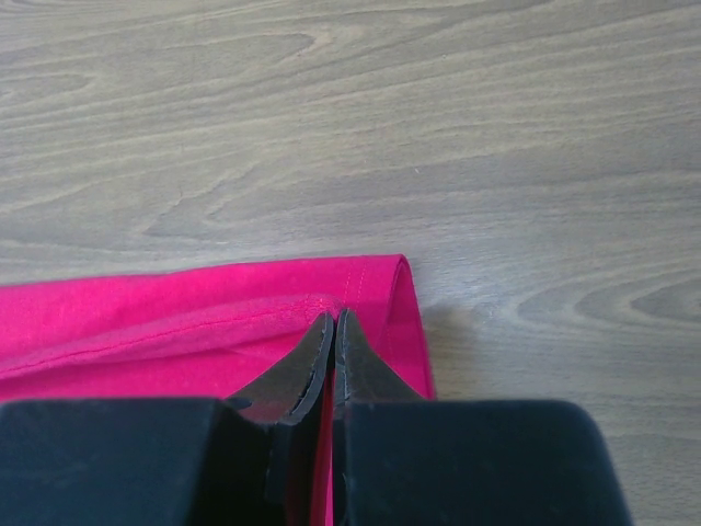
Q1. From the camera's viewpoint, is pixel (121, 276) closer in than pixel (618, 275)? Return JSON.
A1. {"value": false}

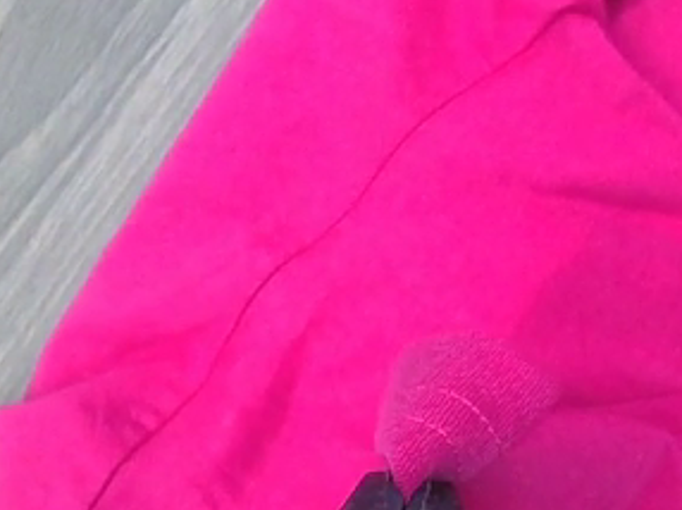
Q2. From the camera's viewpoint, is pixel (549, 108) closer in than pixel (46, 77)? Return JSON.
A2. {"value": true}

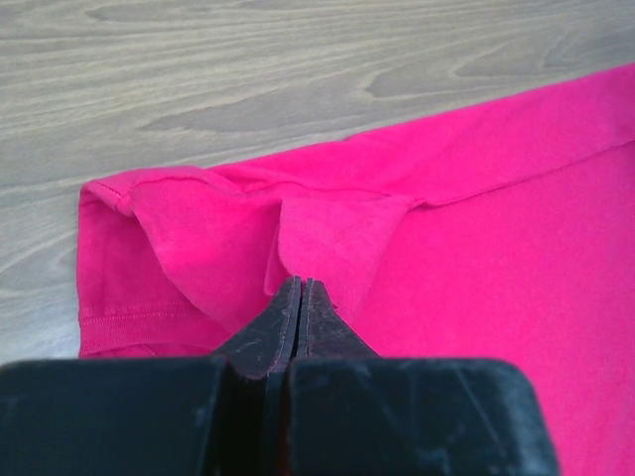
Q3. From the camera's viewpoint, is pixel (503, 356) closer in than pixel (144, 145)? Return JSON.
A3. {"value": false}

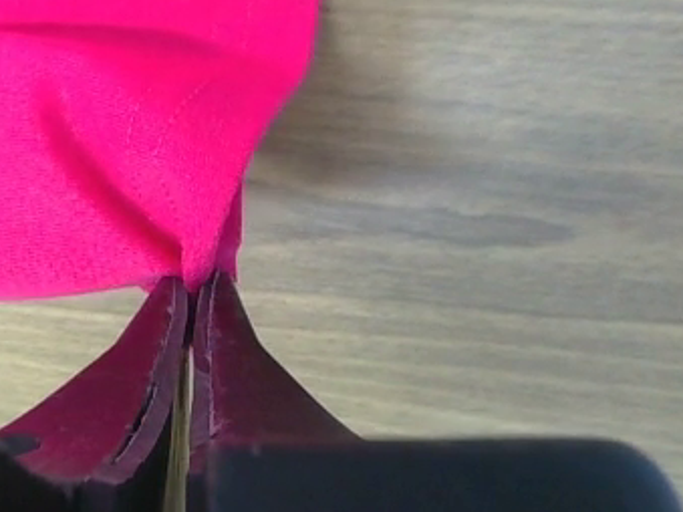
Q4. From the camera's viewpoint, is pixel (520, 424) closer in than pixel (200, 53)? Return JSON.
A4. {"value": false}

